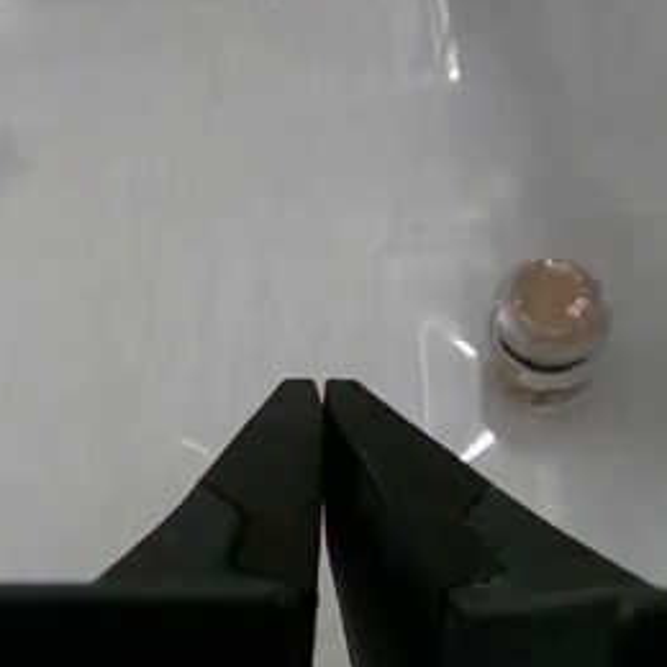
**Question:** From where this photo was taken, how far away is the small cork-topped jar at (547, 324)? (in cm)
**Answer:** 27.5

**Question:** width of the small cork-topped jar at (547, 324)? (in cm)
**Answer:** 3.6

